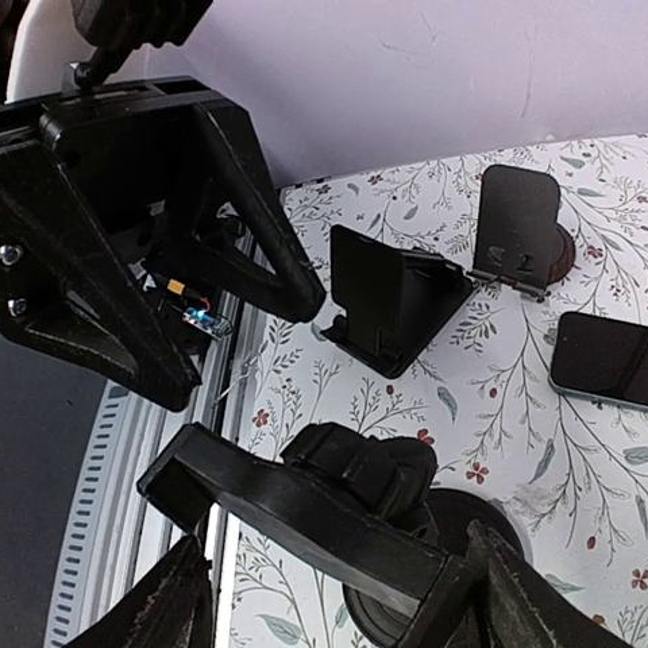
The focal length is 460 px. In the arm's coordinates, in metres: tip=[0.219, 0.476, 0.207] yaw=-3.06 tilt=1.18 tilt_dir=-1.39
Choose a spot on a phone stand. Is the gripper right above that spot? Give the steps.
Phone stand: at (400, 296)
Where the gripper would land: (336, 556)
Offset right in the picture ≈ 0.016 m
Offset up in the picture ≈ 0.193 m
Picture right, in the arm's axes = (cos(yaw), sin(yaw)) = (cos(-3.06), sin(-3.06)) = (-0.997, -0.082)
Picture up, in the arm's axes = (-sin(yaw), cos(yaw)) = (0.082, -0.997)
Move = offset right × picture right + offset up × picture up = 0.016 × (-0.997, -0.082) + 0.193 × (0.082, -0.997) = (0.000, -0.194) m
New position = tip + move = (0.219, 0.476) + (0.000, -0.194) = (0.219, 0.282) m
Distance to move = √(0.000² + (-0.194)²) = 0.194 m
Lined up (within 0.02 m)? 0.194 ≥ 0.02, so no
